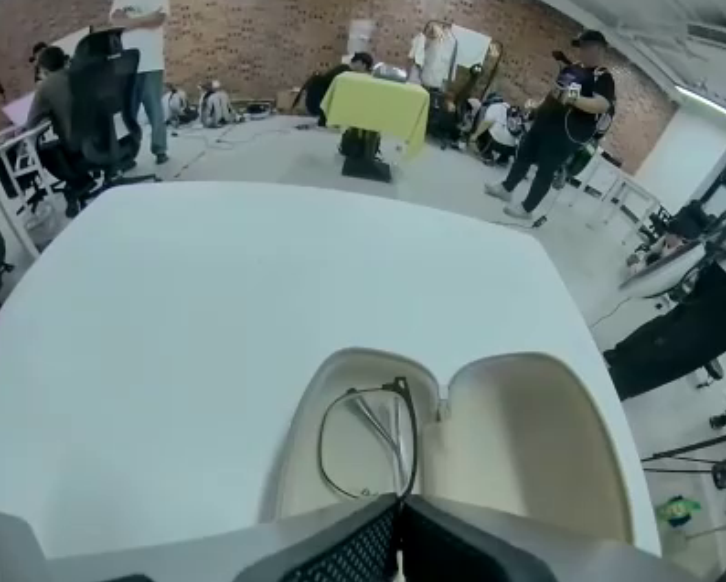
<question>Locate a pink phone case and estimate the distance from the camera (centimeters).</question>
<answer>not visible</answer>
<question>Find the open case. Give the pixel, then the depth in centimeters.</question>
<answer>(531, 438), 12.6 centimeters</answer>
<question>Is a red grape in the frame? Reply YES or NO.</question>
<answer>NO</answer>
